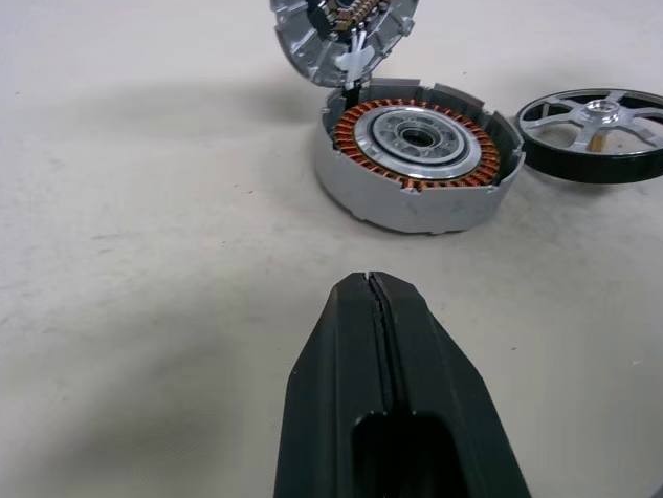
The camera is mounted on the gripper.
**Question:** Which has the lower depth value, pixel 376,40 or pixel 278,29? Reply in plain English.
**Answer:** It's pixel 278,29.

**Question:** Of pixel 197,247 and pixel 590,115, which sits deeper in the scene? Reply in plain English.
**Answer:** That's pixel 590,115.

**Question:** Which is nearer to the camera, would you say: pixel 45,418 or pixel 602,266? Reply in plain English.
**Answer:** pixel 45,418

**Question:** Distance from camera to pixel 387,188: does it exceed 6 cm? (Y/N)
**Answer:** Y.

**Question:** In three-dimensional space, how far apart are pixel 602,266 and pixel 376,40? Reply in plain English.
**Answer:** Around 15 cm, point to point.

